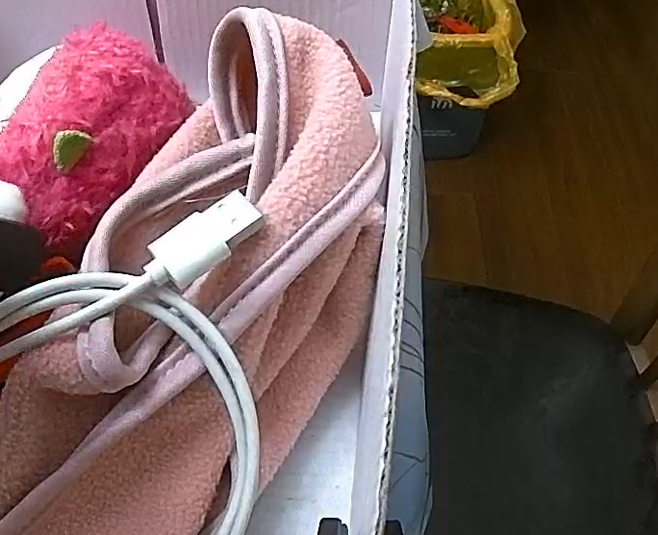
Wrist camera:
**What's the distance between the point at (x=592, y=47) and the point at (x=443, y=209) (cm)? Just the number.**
68.5

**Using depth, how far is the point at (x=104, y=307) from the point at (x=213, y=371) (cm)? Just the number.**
3.3

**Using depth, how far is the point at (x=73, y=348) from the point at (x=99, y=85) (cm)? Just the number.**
9.3

